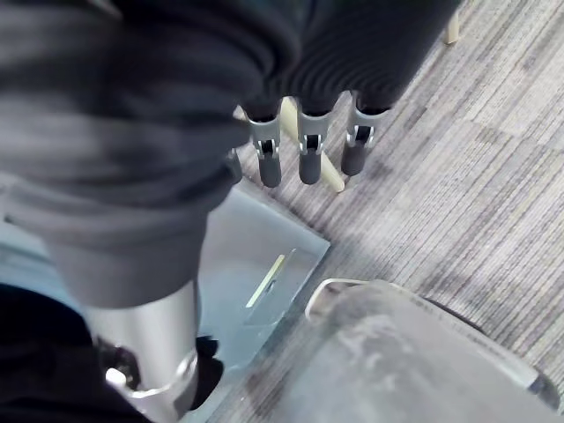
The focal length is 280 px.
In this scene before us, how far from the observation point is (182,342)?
0.082 metres

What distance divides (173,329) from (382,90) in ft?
0.321

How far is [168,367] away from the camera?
82mm

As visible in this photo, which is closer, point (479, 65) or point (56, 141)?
point (56, 141)

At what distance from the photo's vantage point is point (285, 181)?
2.013ft

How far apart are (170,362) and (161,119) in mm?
68

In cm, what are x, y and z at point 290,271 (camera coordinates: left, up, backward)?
(-3.5, -7.7, -45.4)

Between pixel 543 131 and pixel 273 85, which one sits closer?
pixel 273 85

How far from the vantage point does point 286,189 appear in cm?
60.7

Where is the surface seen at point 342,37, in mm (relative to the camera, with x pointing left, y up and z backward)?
(-17, 43, -64)

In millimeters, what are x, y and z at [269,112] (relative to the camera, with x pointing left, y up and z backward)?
(0, 52, -128)

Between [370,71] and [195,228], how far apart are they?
0.215 feet

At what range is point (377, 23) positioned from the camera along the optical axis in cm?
6.2

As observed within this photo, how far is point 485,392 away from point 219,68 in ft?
0.706

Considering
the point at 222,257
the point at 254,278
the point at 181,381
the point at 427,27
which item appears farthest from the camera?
the point at 254,278

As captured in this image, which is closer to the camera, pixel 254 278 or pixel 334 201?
pixel 254 278

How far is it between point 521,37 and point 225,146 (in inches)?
25.30

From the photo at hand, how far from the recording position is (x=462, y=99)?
1.538ft

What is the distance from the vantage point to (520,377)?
0.565 ft

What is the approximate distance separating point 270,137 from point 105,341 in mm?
117

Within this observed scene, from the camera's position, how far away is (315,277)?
51.7cm

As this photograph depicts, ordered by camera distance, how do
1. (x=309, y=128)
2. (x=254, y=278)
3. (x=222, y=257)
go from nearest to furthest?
(x=309, y=128), (x=222, y=257), (x=254, y=278)

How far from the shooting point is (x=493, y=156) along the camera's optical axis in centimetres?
43.1
